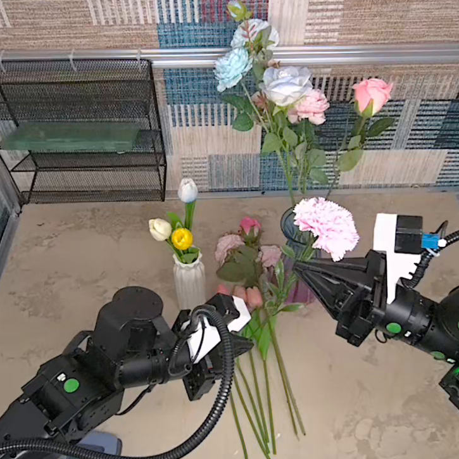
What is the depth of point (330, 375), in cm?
93.2
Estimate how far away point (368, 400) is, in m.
0.899
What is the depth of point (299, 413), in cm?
88.0
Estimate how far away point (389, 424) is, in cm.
87.0
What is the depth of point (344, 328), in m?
0.525
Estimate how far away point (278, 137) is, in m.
0.798
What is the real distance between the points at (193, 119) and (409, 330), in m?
0.748
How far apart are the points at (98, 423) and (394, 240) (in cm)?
36.6
